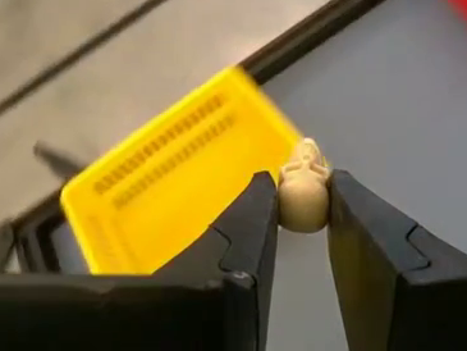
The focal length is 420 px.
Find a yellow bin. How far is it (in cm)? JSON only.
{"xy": [147, 197], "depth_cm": 33.3}
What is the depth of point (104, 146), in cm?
139.6
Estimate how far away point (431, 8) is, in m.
0.36
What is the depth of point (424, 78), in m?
0.33
